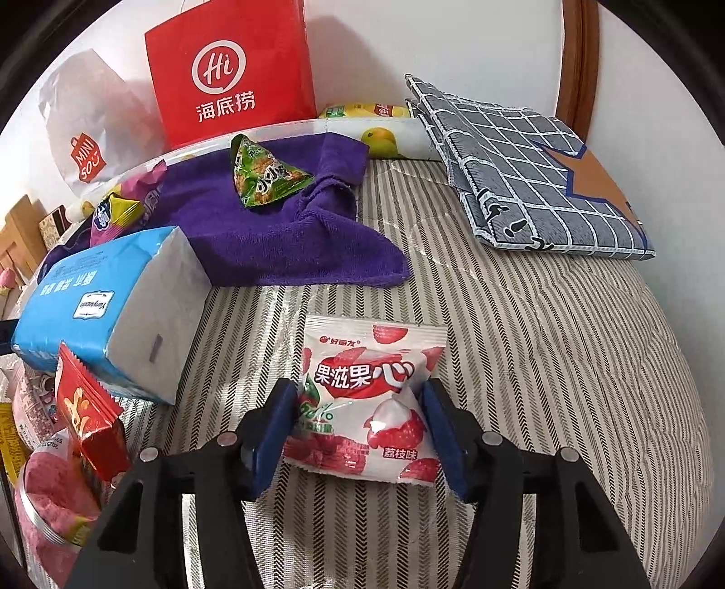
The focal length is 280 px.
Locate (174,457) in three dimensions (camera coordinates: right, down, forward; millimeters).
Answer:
(-56, 43, 63)

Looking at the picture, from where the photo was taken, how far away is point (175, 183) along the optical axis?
27.9 cm

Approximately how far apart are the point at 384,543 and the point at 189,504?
0.086m

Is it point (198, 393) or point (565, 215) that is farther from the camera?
point (565, 215)

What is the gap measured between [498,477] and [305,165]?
306mm

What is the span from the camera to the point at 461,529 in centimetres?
8.2

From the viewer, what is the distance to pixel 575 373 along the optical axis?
0.403 feet

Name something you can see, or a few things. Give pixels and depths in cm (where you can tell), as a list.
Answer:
- white-and-red lychee gummy packet (369, 399): 9.9 cm
- folded grey checked cloth (521, 172): 21.2 cm
- purple towel (281, 245): 14.7 cm
- red paper bag (231, 68)
- white Miniso bag (86, 132)
- green triangular snack (263, 177): 20.7 cm

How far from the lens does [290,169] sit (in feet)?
0.748

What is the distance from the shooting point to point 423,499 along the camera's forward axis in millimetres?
92

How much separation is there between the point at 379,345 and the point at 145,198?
0.280 metres

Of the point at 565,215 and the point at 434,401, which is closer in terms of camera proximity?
the point at 434,401

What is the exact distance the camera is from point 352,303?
159mm

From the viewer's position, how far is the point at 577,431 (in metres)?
0.102

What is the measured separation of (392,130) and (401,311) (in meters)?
0.247

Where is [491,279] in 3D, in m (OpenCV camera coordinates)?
(0.090, -0.024, 0.172)

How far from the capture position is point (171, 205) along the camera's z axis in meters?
0.253

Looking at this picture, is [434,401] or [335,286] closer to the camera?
[434,401]
